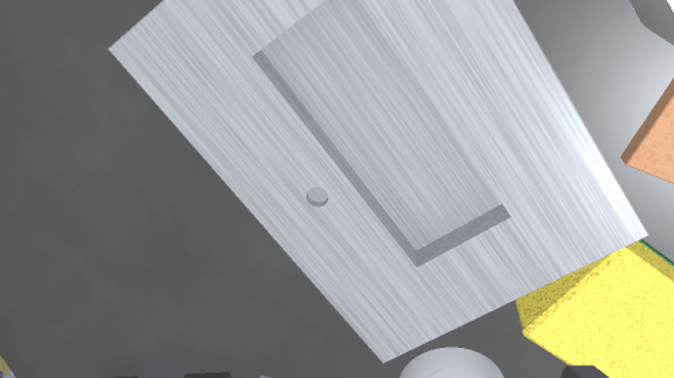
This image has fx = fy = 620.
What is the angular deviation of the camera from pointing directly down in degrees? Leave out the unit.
27

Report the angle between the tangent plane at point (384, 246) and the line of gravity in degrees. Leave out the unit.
90

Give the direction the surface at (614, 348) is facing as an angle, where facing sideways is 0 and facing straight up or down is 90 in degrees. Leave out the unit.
90

